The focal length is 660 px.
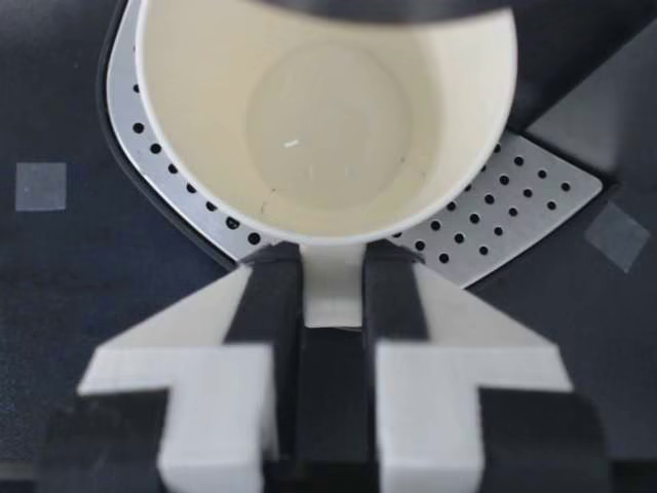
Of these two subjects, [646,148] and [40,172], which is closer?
[646,148]

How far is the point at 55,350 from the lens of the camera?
0.246 m

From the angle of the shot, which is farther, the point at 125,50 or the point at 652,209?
the point at 652,209

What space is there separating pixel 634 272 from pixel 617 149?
74 mm

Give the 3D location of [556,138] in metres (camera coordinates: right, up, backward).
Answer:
(0.078, 0.040, -0.220)

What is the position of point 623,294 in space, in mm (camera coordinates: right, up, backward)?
(118, -15, -259)

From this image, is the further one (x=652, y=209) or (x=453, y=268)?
(x=652, y=209)

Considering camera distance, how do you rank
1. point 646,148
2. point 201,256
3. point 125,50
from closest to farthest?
point 646,148, point 125,50, point 201,256

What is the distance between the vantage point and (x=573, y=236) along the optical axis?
261mm

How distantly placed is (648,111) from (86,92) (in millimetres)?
199

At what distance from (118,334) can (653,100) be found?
7.67 inches

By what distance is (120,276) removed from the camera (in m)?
0.250

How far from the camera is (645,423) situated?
0.255 meters

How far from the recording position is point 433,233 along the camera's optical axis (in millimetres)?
224

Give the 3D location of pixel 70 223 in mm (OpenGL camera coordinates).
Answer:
(-98, 13, -250)

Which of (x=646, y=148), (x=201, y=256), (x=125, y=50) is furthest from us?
(x=201, y=256)

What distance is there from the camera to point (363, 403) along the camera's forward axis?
0.825ft

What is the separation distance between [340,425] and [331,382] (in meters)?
0.017

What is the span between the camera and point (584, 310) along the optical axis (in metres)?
0.258

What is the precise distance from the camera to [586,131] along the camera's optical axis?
0.207 m

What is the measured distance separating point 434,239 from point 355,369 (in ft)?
0.205

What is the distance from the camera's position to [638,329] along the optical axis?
10.16 inches

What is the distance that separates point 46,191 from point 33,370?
0.223ft
